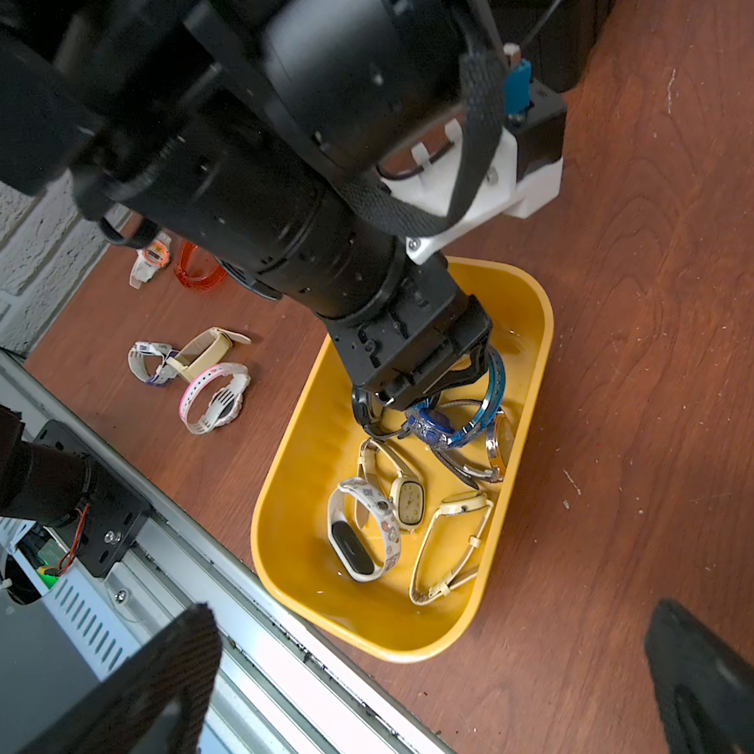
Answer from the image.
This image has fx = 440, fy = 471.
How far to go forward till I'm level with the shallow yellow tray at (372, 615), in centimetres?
12.4cm or so.

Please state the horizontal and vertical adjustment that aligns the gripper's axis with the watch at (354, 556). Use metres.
It's 0.059m left and 0.152m down.

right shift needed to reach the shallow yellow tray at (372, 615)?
no

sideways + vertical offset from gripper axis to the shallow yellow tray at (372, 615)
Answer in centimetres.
Move 4.2cm left and 16.1cm down.

